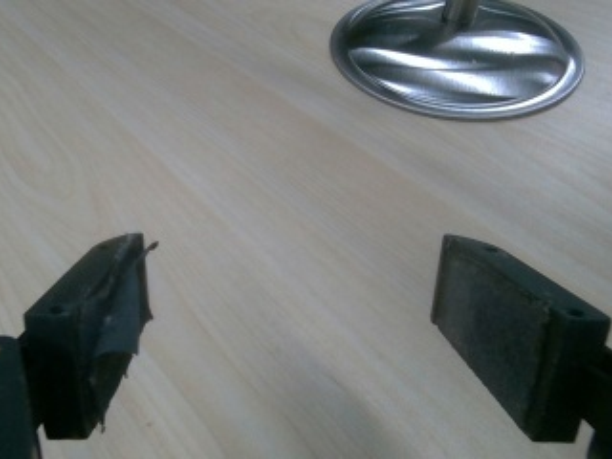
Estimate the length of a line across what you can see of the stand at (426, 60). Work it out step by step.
Actual span ≈ 14.2 cm
Opposite edges: (333, 60), (582, 60)
Apparent span = 582 − 333 = 249 px
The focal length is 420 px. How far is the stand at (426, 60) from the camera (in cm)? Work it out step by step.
Distance from the camera = focal length × actual span / apparent span = 420 × 14.2 / 249 = 24.0 cm
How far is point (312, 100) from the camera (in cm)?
23.8
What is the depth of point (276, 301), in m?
0.16
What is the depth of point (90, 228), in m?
0.19
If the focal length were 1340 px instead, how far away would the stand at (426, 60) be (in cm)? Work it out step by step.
Distance from the camera = focal length × actual span / apparent span = 1340 × 14.2 / 249 = 76.4 cm
